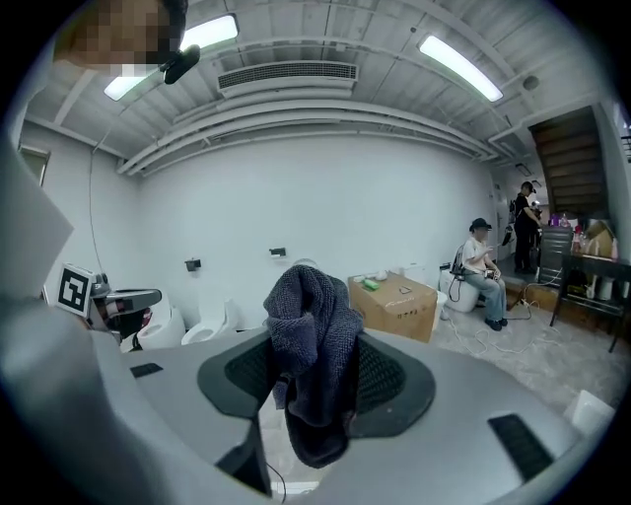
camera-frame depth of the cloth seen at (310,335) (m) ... 0.08
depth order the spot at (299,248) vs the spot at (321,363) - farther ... spot at (299,248)
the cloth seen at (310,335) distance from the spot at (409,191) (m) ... 2.24
